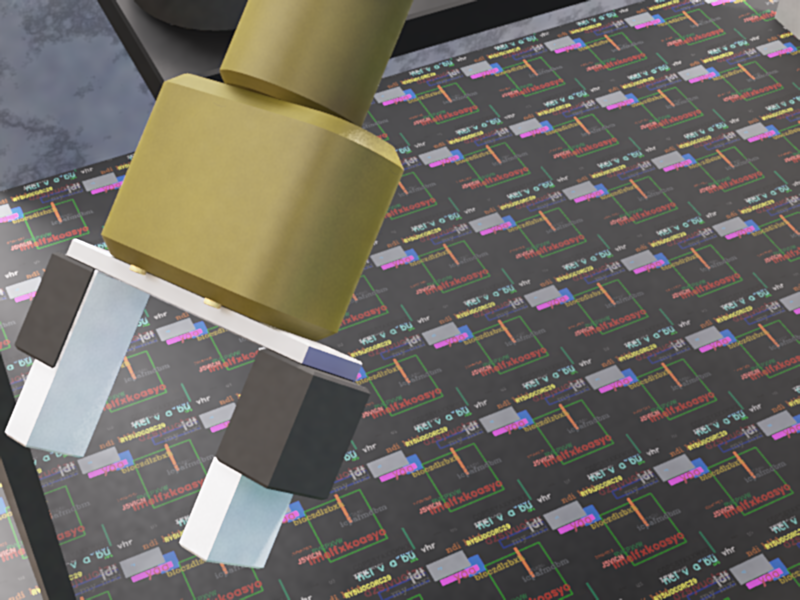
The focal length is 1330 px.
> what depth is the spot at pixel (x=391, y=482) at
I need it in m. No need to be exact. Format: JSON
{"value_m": 1.7}
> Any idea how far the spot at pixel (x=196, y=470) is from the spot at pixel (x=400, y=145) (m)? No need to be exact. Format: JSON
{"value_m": 0.7}
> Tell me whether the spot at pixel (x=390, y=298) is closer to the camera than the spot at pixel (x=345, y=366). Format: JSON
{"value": false}
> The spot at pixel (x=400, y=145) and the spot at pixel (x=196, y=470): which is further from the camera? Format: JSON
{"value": "spot at pixel (x=400, y=145)"}
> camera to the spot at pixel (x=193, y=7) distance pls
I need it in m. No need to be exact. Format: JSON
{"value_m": 0.8}
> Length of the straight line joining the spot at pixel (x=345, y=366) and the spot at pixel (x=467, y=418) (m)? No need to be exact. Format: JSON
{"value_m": 1.4}
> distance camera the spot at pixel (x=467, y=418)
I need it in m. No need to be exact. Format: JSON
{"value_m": 1.7}
